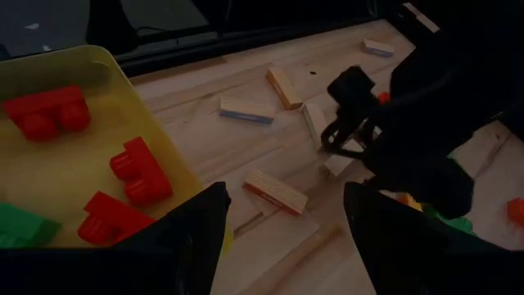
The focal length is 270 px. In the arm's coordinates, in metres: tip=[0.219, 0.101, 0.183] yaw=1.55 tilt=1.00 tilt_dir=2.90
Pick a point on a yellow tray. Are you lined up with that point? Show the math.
Yellow tray: at (55, 172)
Spot straight below the gripper: (210, 276)
Offset right in the picture ~ -0.165 m
Offset up in the picture ~ 0.085 m
Picture right, in the arm's axes = (cos(yaw), sin(yaw)) = (cos(1.55), sin(1.55)) = (0.021, 1.000)
Picture up, in the arm's axes = (-sin(yaw), cos(yaw)) = (-1.000, 0.021)
Move = offset right * picture right + offset up * picture up = -0.165 * (0.021, 1.000) + 0.085 * (-1.000, 0.021) = (-0.088, -0.163) m
Target = tip + move = (0.219, 0.101) + (-0.088, -0.163) = (0.131, -0.062) m
Length of the move = sqrt((-0.088)**2 + (-0.163)**2) = 0.185 m
Lined up (within 0.02 m)? 0.185 >= 0.02, so no
